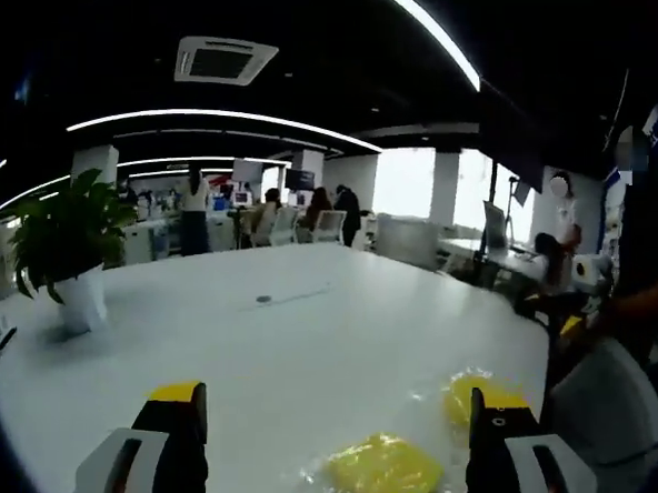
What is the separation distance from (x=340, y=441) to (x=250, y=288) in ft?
1.490

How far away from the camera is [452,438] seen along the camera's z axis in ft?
0.574

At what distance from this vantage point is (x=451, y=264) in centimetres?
198.9

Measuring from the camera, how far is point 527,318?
0.489 metres

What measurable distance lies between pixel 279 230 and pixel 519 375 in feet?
8.538

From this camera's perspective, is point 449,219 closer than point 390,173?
Yes

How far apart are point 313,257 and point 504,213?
944mm

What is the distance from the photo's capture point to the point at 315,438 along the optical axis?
0.187m

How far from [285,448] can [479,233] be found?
429.7 cm

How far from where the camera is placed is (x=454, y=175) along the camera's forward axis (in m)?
3.992

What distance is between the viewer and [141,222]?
91.71 inches

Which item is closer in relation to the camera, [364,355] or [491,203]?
[364,355]

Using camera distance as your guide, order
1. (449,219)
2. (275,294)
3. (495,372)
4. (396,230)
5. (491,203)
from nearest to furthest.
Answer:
1. (495,372)
2. (275,294)
3. (491,203)
4. (396,230)
5. (449,219)

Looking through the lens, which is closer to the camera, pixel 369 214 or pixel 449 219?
pixel 449 219

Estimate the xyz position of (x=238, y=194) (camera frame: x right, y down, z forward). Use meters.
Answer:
(-1.275, -0.755, 3.111)

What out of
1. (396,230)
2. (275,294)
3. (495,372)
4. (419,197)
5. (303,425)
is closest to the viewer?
(303,425)

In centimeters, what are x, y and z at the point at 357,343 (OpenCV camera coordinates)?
(4.9, 16.7, 38.1)

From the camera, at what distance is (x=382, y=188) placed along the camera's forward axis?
522.6 cm

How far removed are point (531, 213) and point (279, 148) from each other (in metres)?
6.061

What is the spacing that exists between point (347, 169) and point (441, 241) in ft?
14.376

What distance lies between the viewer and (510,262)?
766 mm

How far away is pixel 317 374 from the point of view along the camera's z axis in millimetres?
294

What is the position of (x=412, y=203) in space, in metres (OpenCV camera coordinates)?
(1.746, -0.933, 4.689)
